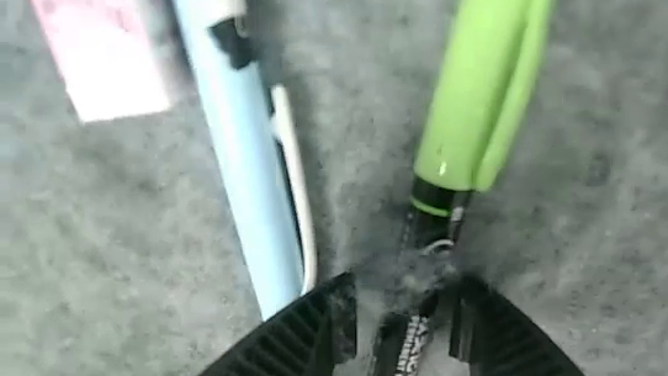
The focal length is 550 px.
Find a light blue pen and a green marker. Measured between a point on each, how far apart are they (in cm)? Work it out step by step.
Light blue pen: pixel (240, 106), depth ≈ 10.0 cm
Green marker: pixel (473, 84), depth ≈ 9.7 cm
Gap in the image plane ≈ 4.2 cm
Depth gap = 10.0 − 9.7 = 0.3 cm
Straight-line distance = √(gap in the image plane² + depth gap²) = √(4.2² + 0.3²) = 4.2 cm
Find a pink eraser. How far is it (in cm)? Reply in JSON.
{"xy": [85, 16], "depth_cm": 8.6}
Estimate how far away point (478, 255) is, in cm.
11.7
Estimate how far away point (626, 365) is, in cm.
12.7
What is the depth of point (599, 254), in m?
0.12
